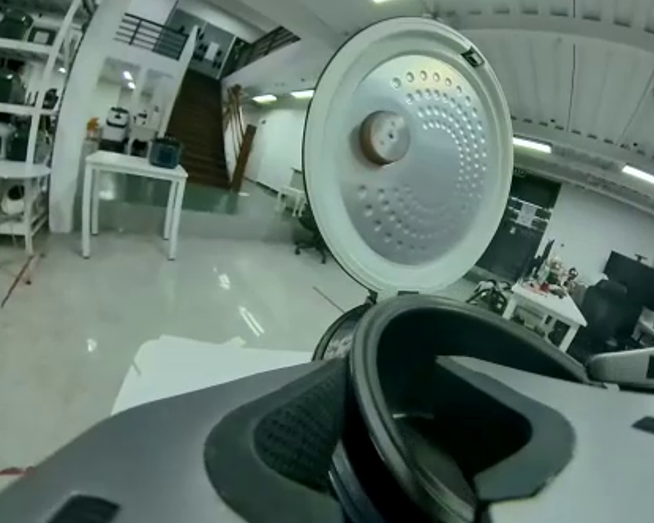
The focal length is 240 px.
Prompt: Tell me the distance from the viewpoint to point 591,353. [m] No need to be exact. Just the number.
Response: 1.3

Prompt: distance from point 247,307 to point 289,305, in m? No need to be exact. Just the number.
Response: 0.3

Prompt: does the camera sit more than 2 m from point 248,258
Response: yes

